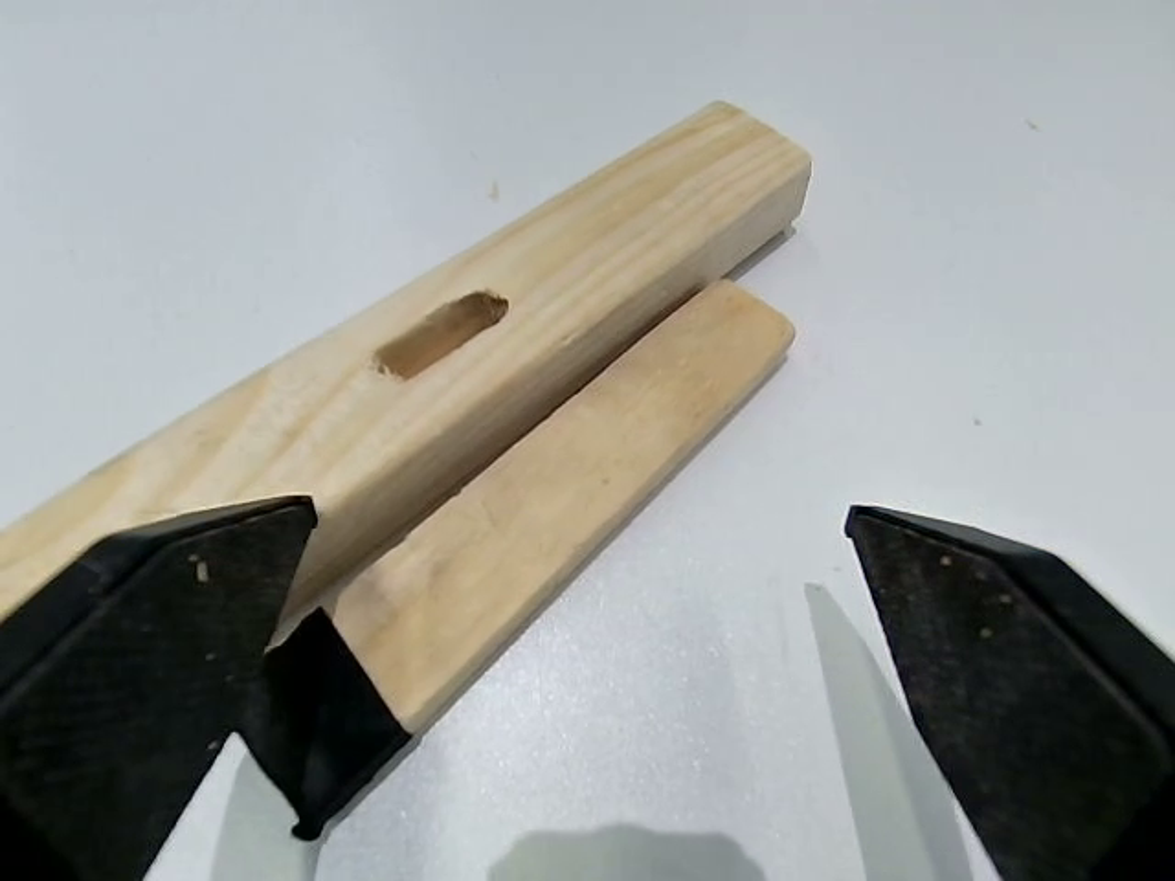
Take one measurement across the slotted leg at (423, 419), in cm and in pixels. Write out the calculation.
Physical size ≈ 4.1 cm
Edge pixels: (360, 315), (460, 479)
Apparent size = sqrt((460 - 360)^2 + (479 - 315)^2) = 192 px
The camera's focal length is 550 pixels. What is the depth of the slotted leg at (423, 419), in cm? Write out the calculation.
Distance = focal length * physical size / apparent size = 550 * 4.1 / 192 = 11.7 cm
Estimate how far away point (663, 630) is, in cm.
11.5
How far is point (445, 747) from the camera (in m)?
0.104
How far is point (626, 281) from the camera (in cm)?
12.5
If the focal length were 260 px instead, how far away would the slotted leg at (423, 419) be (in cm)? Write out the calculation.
Distance = focal length * physical size / apparent size = 260 * 4.1 / 192 = 5.6 cm
